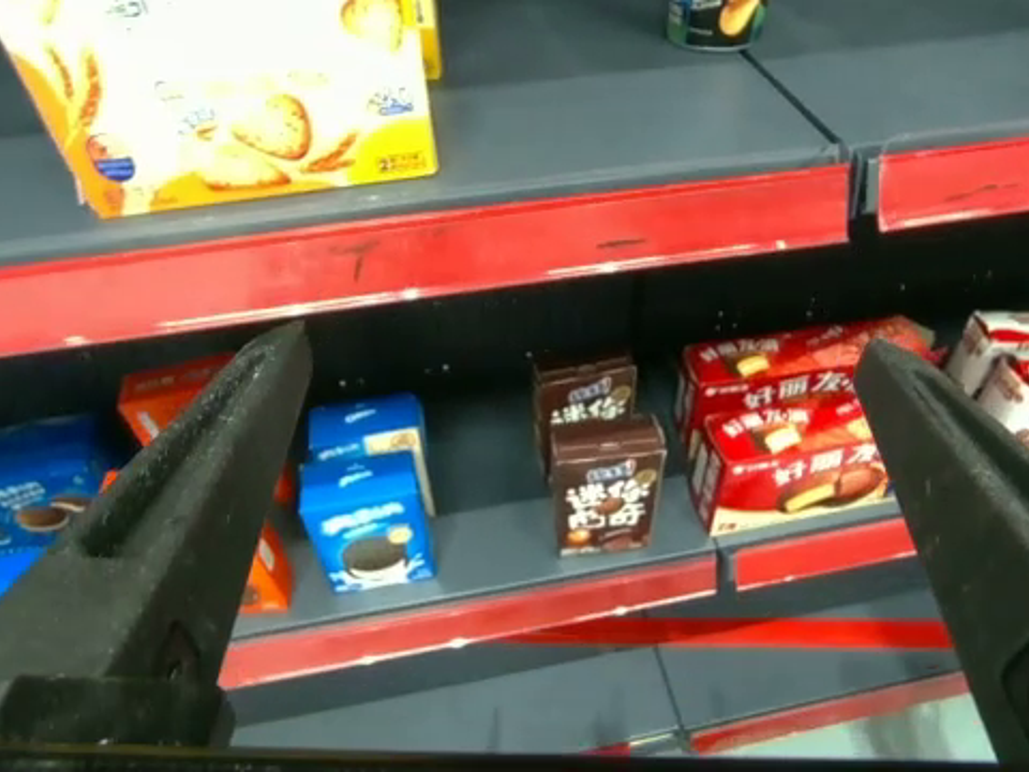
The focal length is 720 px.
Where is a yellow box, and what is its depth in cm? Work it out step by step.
Location: (239, 99)
Opposite edges: (37, 108), (427, 108)
Span in the image = 427 - 37 = 390 px
Physical span ≈ 16.8 cm
Depth = focal length * physical span / span in the image = 720 * 16.8 / 390 = 31.0 cm
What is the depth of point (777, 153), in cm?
37.2
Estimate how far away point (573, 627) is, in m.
1.025
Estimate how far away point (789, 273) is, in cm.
82.0
